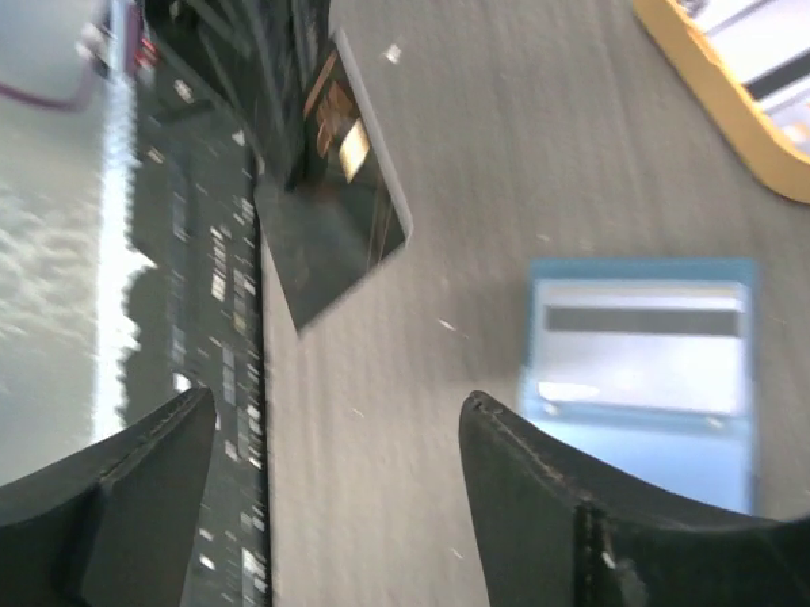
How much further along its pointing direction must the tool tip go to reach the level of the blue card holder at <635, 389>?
The along-axis distance from the fingertips to the blue card holder at <635, 389> works out to 76 mm.
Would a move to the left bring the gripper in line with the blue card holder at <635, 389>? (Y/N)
N
